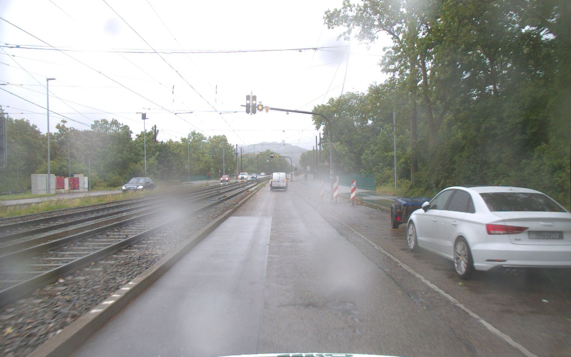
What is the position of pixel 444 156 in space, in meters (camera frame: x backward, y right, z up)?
(-26.16, 8.41, 1.00)

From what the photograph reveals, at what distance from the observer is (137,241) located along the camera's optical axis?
1081 centimetres

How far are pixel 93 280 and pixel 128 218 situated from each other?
1057 centimetres

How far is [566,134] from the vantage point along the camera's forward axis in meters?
14.7

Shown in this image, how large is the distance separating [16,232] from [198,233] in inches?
252

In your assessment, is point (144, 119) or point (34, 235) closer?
point (34, 235)

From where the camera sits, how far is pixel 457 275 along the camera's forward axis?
7190mm

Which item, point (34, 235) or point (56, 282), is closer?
point (56, 282)

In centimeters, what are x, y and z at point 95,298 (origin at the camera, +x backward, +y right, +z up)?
(-562, -228, -137)

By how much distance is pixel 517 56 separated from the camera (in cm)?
1929

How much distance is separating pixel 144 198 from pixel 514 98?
75.0ft

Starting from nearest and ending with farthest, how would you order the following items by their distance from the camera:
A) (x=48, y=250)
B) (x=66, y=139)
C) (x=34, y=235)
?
(x=48, y=250) < (x=34, y=235) < (x=66, y=139)

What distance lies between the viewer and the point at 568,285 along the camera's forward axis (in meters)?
6.76

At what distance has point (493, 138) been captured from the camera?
2020 centimetres

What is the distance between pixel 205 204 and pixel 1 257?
56.3 feet

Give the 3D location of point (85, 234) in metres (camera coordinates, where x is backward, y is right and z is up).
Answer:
(-11.88, -5.06, -1.39)

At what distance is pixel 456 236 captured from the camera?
7.76 m

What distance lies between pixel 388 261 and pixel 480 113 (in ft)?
42.8

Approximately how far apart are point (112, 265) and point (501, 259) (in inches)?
242

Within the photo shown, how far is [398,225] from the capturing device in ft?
44.4

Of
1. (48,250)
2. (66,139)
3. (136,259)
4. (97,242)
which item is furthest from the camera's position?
(66,139)

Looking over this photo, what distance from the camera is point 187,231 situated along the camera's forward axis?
12.3 m
